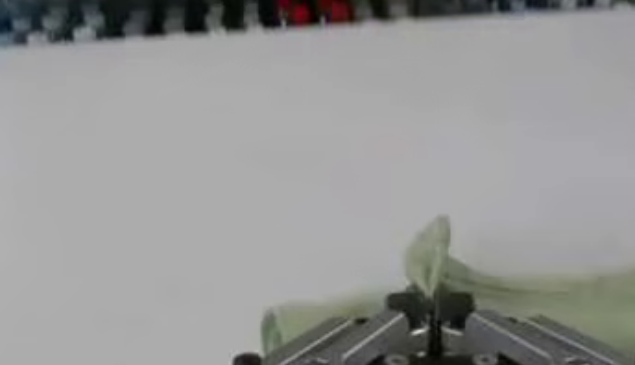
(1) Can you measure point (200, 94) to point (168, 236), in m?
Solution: 0.163 m
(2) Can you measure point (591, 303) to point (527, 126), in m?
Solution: 0.180 m
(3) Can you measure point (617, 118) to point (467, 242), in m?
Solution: 0.194 m
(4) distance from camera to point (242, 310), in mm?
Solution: 310 mm
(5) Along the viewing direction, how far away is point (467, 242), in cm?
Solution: 34.0 cm
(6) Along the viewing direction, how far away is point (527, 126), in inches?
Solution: 17.1 in
